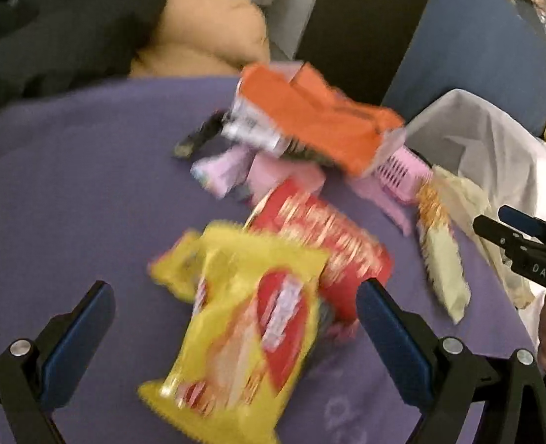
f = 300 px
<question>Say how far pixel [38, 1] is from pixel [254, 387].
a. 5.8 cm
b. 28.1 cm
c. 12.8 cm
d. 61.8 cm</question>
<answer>d</answer>
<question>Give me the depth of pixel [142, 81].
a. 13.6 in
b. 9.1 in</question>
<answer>a</answer>
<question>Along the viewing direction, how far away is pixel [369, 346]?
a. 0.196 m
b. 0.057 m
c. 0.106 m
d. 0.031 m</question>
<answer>a</answer>
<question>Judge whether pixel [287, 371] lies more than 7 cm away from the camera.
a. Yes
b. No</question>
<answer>a</answer>
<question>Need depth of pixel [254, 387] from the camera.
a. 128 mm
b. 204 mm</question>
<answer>a</answer>
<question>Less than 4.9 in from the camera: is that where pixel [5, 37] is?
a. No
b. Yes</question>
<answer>a</answer>
